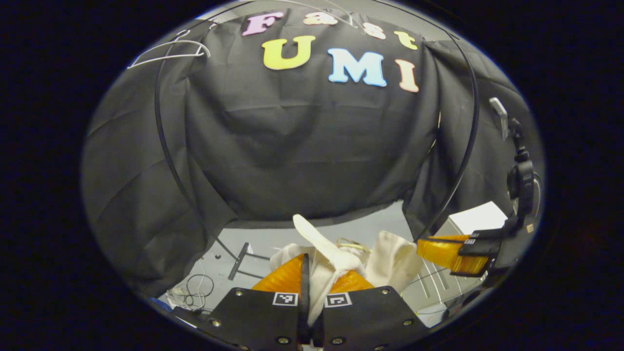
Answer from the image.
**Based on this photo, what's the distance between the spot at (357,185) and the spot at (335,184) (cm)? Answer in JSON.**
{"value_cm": 18.9}

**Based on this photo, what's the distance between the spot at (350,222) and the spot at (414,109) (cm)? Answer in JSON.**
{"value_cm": 113.4}

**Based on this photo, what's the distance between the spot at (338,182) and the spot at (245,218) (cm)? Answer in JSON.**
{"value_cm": 84.5}

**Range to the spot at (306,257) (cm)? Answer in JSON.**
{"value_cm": 12.3}

